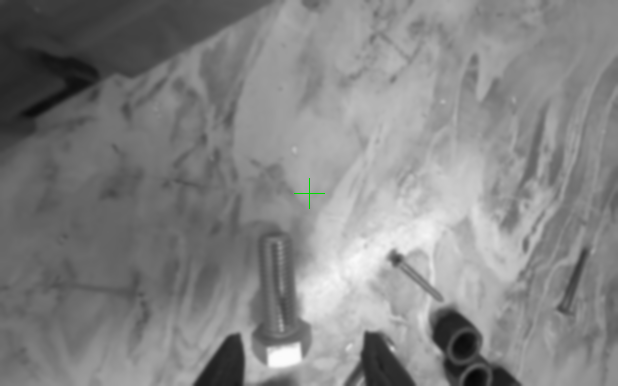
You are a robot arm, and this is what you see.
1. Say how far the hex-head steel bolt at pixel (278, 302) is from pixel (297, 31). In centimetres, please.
10.9 cm
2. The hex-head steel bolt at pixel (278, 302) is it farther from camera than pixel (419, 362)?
nope
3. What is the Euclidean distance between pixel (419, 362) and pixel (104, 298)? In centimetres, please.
16.2 cm
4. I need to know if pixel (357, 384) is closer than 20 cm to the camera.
yep
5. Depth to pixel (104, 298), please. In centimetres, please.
12.0 cm
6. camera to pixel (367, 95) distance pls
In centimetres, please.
12.9 cm
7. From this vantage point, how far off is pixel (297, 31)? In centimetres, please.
11.9 cm
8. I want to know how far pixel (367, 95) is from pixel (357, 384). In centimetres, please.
14.0 cm
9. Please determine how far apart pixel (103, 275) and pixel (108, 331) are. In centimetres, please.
2.4 cm
